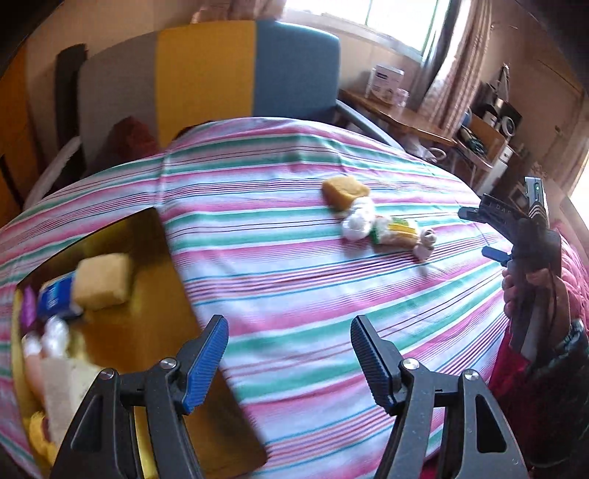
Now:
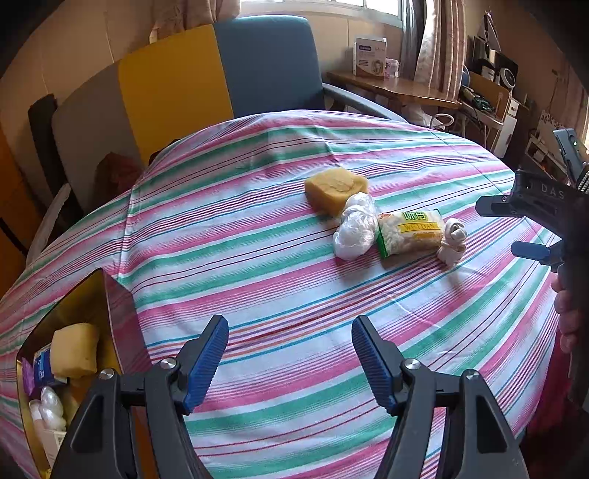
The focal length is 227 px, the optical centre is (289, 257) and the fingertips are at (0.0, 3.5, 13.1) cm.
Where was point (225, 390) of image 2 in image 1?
[258, 317]
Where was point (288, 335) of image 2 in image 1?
[307, 283]
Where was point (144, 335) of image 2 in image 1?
[183, 272]
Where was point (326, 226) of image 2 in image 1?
[336, 216]
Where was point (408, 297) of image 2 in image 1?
[390, 274]
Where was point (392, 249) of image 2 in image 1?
[382, 240]
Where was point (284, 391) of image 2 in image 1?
[303, 321]
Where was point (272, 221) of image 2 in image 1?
[295, 205]
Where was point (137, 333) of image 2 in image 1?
[174, 270]
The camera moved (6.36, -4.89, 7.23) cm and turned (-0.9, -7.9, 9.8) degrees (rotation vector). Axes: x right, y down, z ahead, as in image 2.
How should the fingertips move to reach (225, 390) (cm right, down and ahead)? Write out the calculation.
Same point in image 1: (258, 317)
Lens distortion: too large to triangulate
Depth by eye: about 16.1 cm
Right of the camera: about -5.3 cm
Down from the camera: about 11.1 cm
From the fingertips = (right, down, depth) - fingertips = (-5.3, 11.1, 16.1) - (0.0, 3.5, 13.1) = (-5.3, 7.6, 3.0) cm
Is that point where the fingertips would close? no
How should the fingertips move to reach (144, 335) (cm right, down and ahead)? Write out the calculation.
Same point in image 1: (183, 272)
Lens distortion: too large to triangulate
Depth by eye: about 18.9 cm
Right of the camera: about -14.9 cm
Down from the camera: about 8.1 cm
From the fingertips = (right, down, depth) - fingertips = (-14.9, 8.1, 18.9) - (0.0, 3.5, 13.1) = (-14.9, 4.6, 5.8) cm
Is that point where the fingertips would close? no
